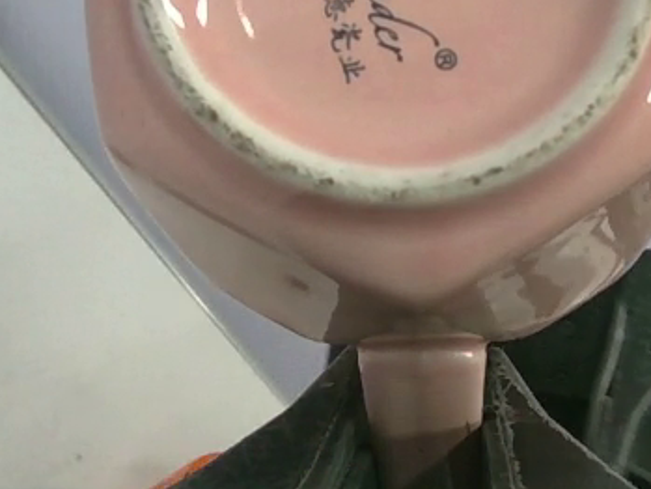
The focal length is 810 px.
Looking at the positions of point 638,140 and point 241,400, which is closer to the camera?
point 638,140

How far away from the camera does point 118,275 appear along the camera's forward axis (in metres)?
0.772

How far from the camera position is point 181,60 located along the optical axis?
0.073 metres

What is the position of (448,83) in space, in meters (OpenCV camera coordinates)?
(0.011, -0.015, 0.074)

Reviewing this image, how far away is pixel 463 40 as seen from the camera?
0.244 feet

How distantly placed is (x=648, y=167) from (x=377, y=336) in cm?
3.7

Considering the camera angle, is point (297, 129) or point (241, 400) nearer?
point (297, 129)

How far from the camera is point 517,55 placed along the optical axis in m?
0.073

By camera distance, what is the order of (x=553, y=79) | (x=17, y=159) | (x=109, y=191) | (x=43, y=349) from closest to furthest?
(x=553, y=79) → (x=43, y=349) → (x=17, y=159) → (x=109, y=191)

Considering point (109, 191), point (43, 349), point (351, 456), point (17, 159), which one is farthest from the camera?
point (109, 191)

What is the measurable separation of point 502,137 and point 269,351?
2.631ft

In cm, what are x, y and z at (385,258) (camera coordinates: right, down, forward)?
(0.6, 0.1, 7.6)

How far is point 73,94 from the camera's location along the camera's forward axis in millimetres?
878

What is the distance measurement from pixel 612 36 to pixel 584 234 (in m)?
0.020

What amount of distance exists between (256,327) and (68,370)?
0.779 ft

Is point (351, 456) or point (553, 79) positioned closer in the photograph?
point (553, 79)

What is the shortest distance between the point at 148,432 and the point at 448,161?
655 mm

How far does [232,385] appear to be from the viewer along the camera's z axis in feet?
2.594

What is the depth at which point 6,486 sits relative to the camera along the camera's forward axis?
58.1cm

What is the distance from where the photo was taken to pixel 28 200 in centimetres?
75.0

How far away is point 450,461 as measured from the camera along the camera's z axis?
0.330ft

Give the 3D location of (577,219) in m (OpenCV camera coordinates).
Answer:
(0.024, -0.002, 0.075)
